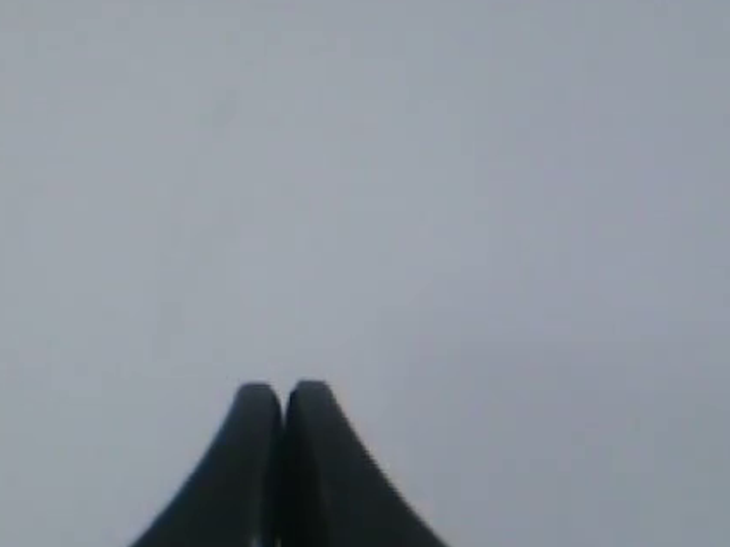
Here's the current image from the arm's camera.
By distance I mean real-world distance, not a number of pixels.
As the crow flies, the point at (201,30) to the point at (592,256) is 19.2cm.
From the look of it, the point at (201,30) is 36.9cm from the camera.
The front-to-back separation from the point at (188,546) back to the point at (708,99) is 24.9cm.
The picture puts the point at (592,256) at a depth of 32.0cm.
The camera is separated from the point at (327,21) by 35.9cm.
